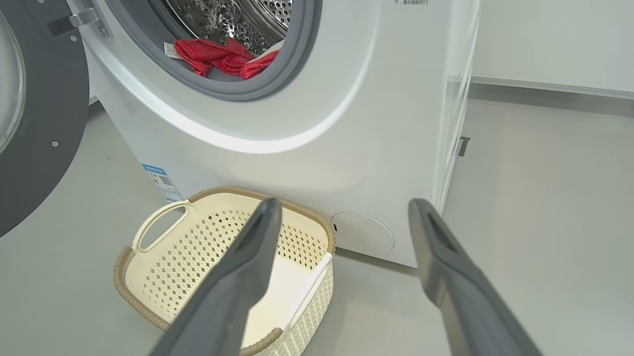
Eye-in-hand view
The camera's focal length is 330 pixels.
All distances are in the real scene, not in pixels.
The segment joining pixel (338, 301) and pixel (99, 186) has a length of 29.8 inches.
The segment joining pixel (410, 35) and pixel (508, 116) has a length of 27.6 inches.
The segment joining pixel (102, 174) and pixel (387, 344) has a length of 35.9 inches.
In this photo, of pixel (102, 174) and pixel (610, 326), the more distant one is pixel (102, 174).
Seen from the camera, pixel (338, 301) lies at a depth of 20.5 inches.
